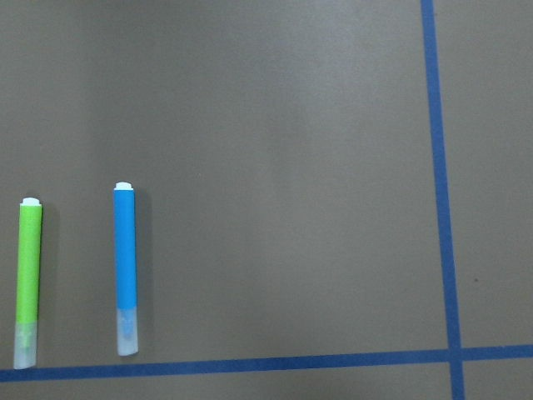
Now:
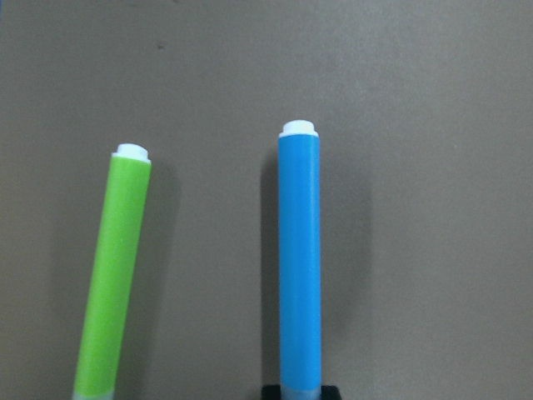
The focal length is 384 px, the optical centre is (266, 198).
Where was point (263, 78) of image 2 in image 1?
[96, 153]
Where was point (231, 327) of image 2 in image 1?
[93, 284]
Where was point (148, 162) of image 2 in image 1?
[40, 205]
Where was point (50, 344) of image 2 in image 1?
[6, 302]
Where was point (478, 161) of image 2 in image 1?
[214, 182]
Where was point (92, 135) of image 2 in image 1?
[14, 195]
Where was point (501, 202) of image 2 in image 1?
[229, 202]
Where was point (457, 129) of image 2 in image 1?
[201, 166]
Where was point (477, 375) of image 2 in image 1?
[225, 296]
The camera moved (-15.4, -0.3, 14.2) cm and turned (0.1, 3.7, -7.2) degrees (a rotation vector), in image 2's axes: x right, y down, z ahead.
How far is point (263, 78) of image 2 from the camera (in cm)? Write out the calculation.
Match in image 1: (96, 153)
Lens distortion: small
Corrected for the turn = (96, 153) rotated by (-0.1, -3.7, 7.2) degrees = (73, 129)
Shift in x = 73 - 263 = -190 px
Pixels from centre = 73 - 266 = -193 px
Depth = (focal length × move right - pixels from centre × move ahead) / shift = (384 × (-15.4) - (-193) × 14.2) / (-190) = (-5913.6 - (-2740.6)) / (-190) = -3173 / (-190) = 16.7 cm
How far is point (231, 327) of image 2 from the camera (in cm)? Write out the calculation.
Match in image 1: (93, 284)
Lens distortion: small
Corrected for the turn = (93, 284) rotated by (-0.1, -3.7, 7.2) degrees = (52, 263)
Shift in x = 52 - 231 = -179 px
Pixels from centre = 52 - 266 = -214 px
Depth = (focal length × move right - pixels from centre × move ahead) / shift = (384 × (-15.4) - (-214) × 14.2) / (-179) = (-5913.6 - (-3038.8)) / (-179) = -2874.8 / (-179) = 16.1 cm
